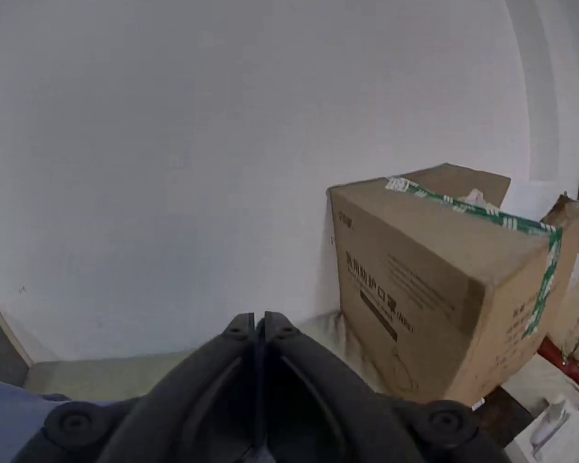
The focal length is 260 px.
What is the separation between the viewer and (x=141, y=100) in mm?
591

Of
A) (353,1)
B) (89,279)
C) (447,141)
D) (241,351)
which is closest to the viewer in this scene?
(241,351)

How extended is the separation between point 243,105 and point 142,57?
0.33m

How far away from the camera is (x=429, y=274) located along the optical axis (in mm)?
430

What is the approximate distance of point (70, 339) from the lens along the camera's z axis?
2.561ft

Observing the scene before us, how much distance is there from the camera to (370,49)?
68.5 centimetres

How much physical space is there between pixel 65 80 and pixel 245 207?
70.5cm

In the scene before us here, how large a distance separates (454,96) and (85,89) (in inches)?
50.32

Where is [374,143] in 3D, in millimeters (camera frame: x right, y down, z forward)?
(286, -282, 804)

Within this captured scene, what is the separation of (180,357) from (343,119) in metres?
1.01

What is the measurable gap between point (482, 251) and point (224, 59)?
75.5 centimetres

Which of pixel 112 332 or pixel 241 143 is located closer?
pixel 241 143

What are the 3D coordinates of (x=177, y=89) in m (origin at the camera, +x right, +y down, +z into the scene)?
(-0.303, -0.392, 0.608)

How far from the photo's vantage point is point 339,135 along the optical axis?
0.77 m

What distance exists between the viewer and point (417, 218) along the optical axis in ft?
1.76

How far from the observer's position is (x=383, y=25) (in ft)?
2.17

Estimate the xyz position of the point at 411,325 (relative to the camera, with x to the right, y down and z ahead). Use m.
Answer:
(0.267, 0.206, 0.516)

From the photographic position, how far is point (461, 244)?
405mm

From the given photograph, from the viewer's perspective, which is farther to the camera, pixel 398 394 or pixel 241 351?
pixel 398 394

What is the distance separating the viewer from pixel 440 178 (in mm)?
751

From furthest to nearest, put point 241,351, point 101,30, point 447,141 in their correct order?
point 447,141, point 101,30, point 241,351

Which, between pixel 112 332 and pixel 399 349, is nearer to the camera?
pixel 399 349

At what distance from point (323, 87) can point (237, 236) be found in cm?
53.0
